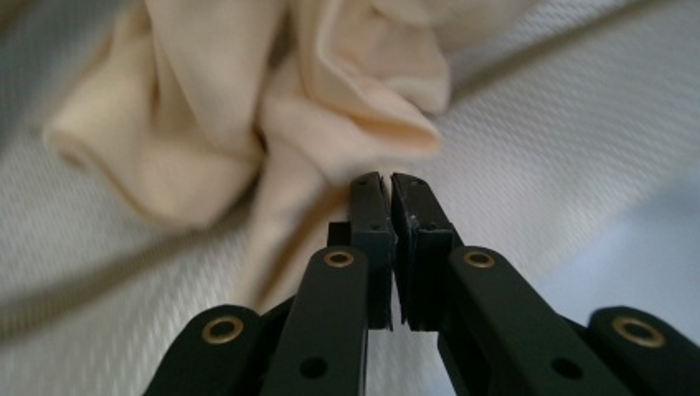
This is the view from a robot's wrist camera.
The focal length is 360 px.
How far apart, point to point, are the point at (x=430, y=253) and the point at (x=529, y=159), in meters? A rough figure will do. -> The distance is about 0.09 meters.
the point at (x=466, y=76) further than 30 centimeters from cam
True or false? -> False
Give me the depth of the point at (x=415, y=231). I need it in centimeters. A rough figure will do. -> Close to 8 centimeters.
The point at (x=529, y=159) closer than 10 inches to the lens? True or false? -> True
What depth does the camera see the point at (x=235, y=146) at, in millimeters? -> Its depth is about 121 millimeters.
